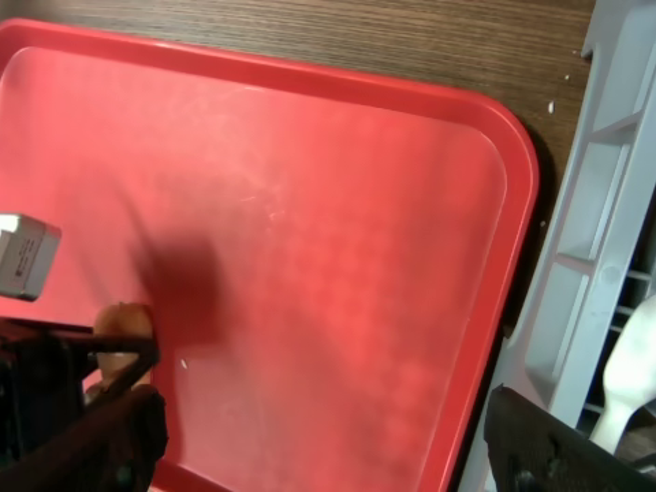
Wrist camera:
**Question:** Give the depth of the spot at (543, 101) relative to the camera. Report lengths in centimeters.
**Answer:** ~23.9 centimeters

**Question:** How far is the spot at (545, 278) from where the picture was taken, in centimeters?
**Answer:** ~20.1 centimeters

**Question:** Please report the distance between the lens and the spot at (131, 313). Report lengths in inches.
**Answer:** ~11.7 inches

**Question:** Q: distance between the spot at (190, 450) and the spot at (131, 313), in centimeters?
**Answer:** ~10.6 centimeters

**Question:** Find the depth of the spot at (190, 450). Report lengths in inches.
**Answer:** ~12.3 inches

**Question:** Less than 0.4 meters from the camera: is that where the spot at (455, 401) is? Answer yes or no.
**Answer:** yes

